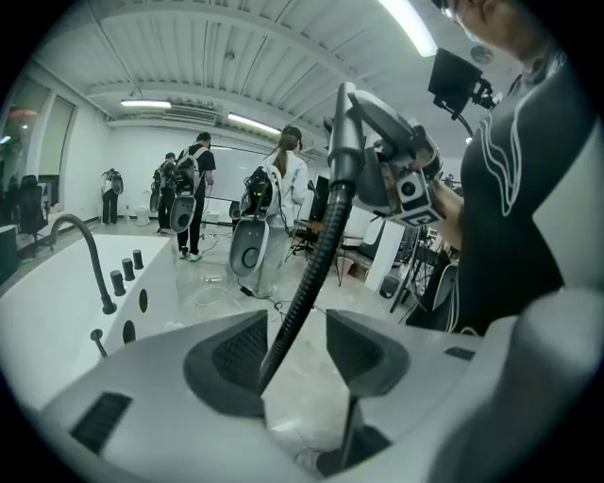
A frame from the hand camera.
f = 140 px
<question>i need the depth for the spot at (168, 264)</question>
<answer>The depth is 31.6 in.</answer>
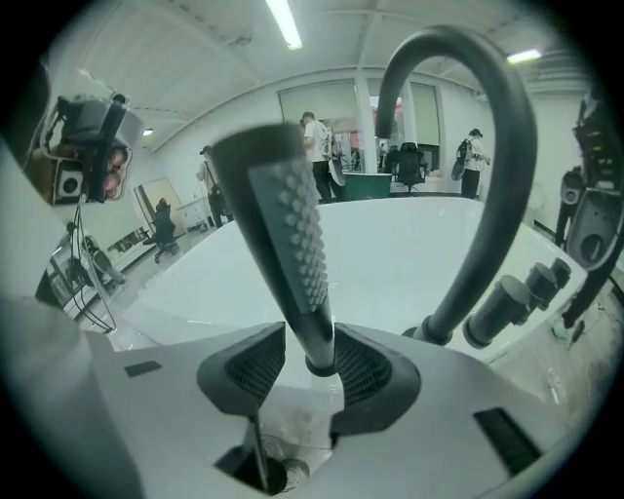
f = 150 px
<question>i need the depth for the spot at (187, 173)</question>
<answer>The depth is 120.2 in.</answer>
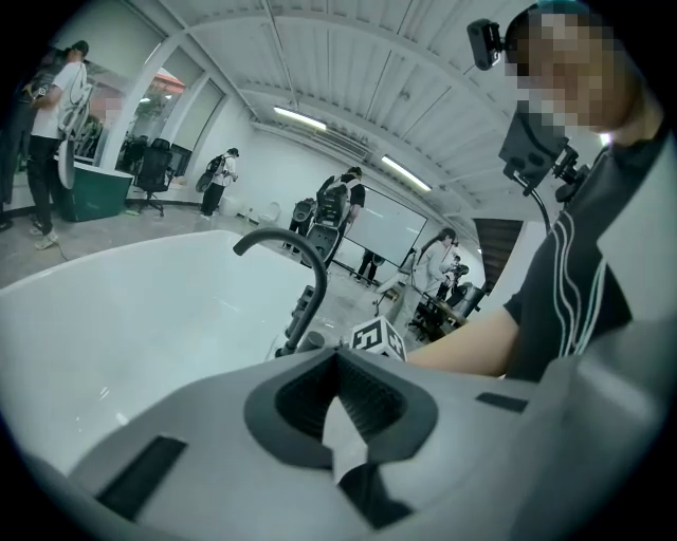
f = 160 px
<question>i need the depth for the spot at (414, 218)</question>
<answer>The depth is 91.1 in.</answer>
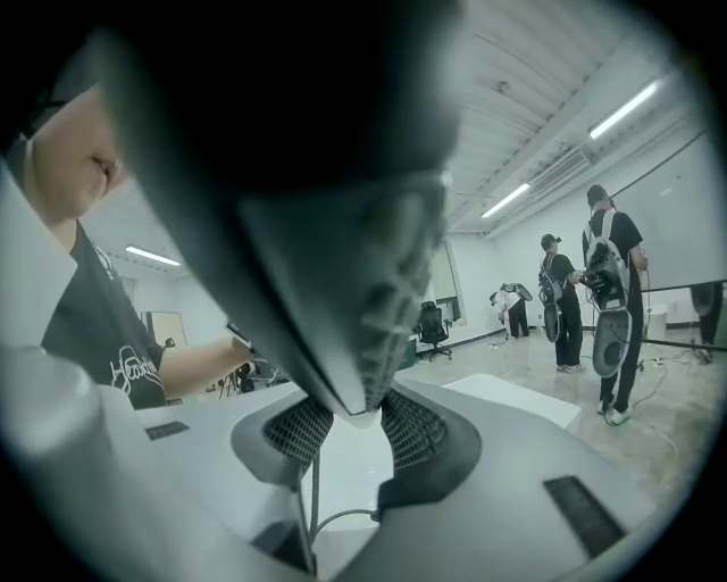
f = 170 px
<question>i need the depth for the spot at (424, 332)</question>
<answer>The depth is 138.4 in.</answer>
